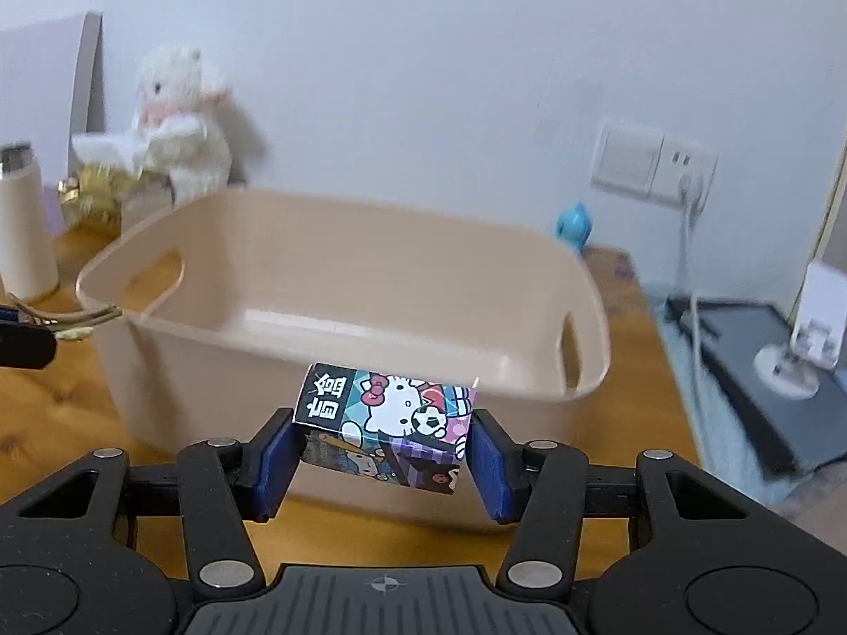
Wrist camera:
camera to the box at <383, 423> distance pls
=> 13.1 centimeters
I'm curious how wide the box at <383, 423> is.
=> 2.9 centimeters
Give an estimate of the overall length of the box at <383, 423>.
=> 4.5 centimeters
